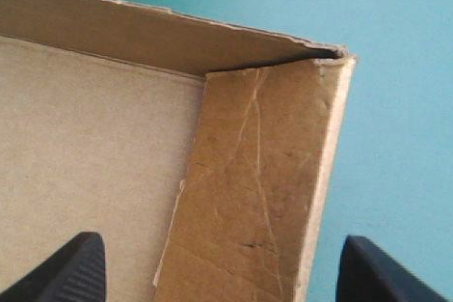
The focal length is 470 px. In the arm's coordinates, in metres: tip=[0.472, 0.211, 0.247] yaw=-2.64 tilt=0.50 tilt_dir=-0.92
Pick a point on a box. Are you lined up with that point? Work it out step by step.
Box: at (70, 112)
Spot straight below the gripper: (238, 233)
Error right in the picture ≈ -0.097 m
Error up in the picture ≈ 0.067 m
Picture right, in the arm's axes = (cos(yaw), sin(yaw)) = (cos(-2.64), sin(-2.64)) = (-0.877, -0.481)
Picture up, in the arm's axes = (-sin(yaw), cos(yaw)) = (0.481, -0.877)
Move = error right × picture right + error up × picture up = -0.097 × (-0.877, -0.481) + 0.067 × (0.481, -0.877) = (0.117, -0.012) m
Goal = tip + move = (0.472, 0.211) + (0.117, -0.012) = (0.589, 0.199) m
Length of the move = √(0.117² + (-0.012)²) = 0.118 m
Lined up (within 0.02 m)? 0.118 ≥ 0.02, so no
